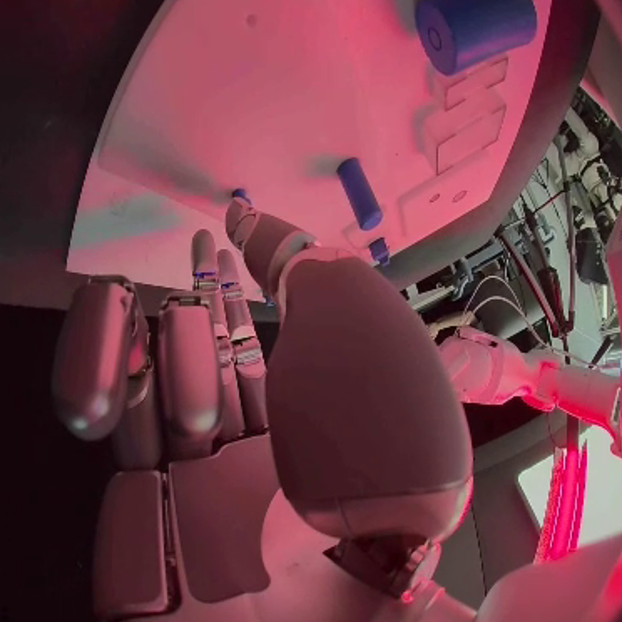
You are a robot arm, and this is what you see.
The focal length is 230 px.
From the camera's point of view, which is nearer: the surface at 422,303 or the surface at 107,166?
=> Looks like the surface at 107,166.
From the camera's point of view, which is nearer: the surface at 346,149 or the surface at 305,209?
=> Looks like the surface at 346,149.
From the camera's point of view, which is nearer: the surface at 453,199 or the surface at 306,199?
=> Looks like the surface at 306,199.
